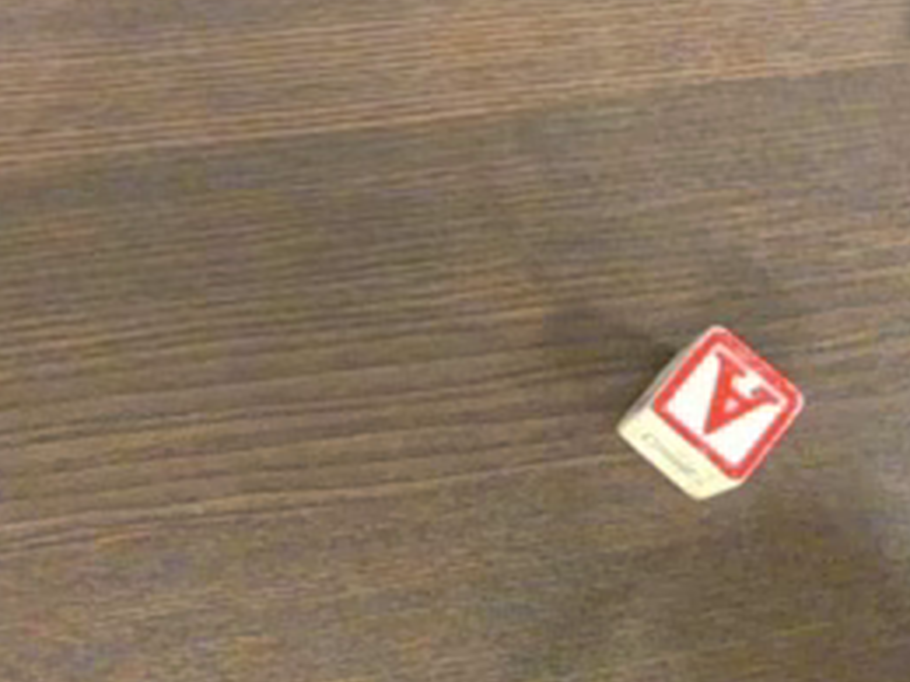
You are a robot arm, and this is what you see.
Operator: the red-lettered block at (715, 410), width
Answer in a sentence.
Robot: To fit around the red-lettered block at (715, 410), the fingers should spread 3.2 cm.
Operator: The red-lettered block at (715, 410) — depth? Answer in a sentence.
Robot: Looking through the camera, the red-lettered block at (715, 410) is about 28.0 cm away.
